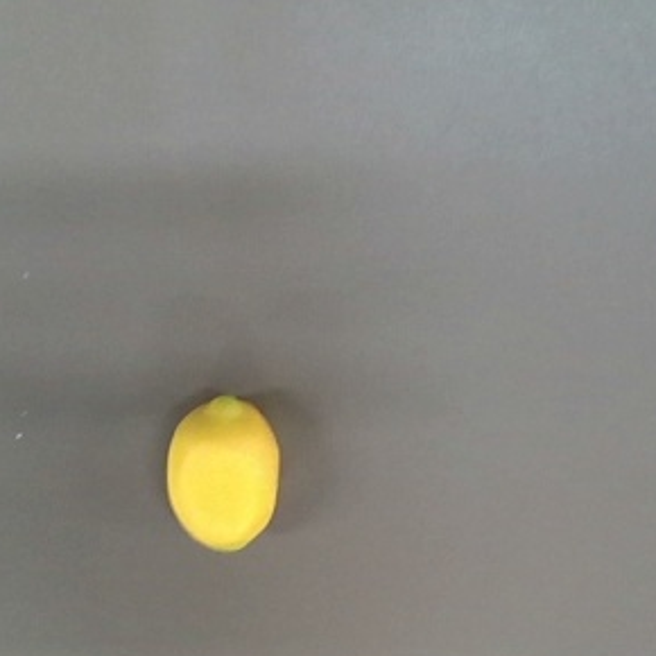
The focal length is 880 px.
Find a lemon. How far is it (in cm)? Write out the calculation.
Location: (222, 446)
Endpoints: (223, 396), (223, 550)
Apparent span = 550 - 396 = 154 px
Real span ≈ 8.7 cm
Distance from the camera = focal length × real span / apparent span = 880 × 8.7 / 154 = 49.7 cm
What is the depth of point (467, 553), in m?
0.544
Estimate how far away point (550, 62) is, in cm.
45.2
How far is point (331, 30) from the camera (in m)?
0.448
